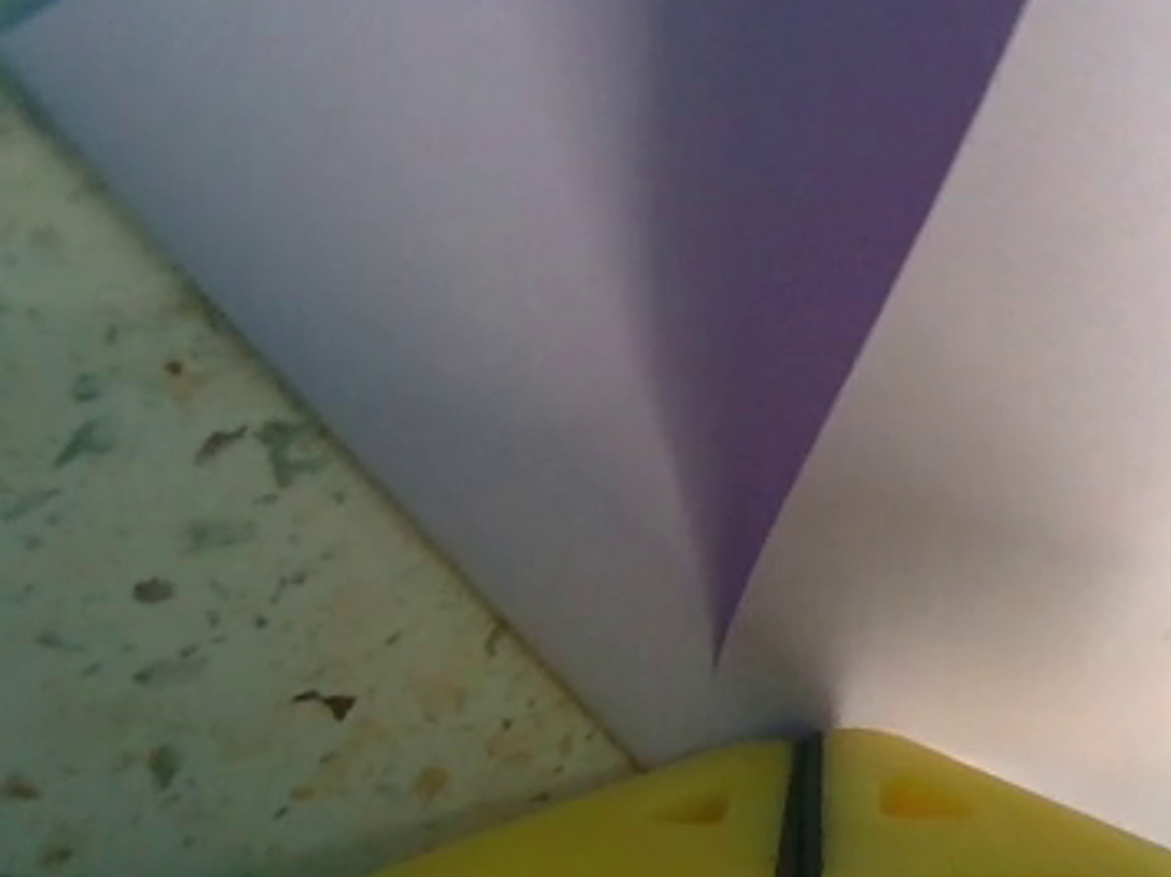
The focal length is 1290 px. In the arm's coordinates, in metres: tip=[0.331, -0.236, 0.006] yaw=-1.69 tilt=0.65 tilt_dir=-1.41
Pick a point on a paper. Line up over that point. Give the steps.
Paper: pixel (813, 120)
Where the gripper would land: (794, 794)
Gap right in the image ~ 0.000 m
Gap up in the image ~ 0.048 m
Image right, in the arm's axes = (cos(yaw), sin(yaw)) = (cos(-1.69), sin(-1.69)) = (-0.119, -0.993)
Image up, in the arm's axes = (-sin(yaw), cos(yaw)) = (0.993, -0.119)
Move = gap right * image right + gap up * image up = 0.000 * (-0.119, -0.993) + 0.048 * (0.993, -0.119) = (0.048, -0.006) m
Goal = tip + move = (0.331, -0.236) + (0.048, -0.006) = (0.379, -0.242) m
Length of the move = sqrt(0.048**2 + (-0.006)**2) = 0.048 m
Already lined up (within 0.02 m)? 0.048 >= 0.02, so no
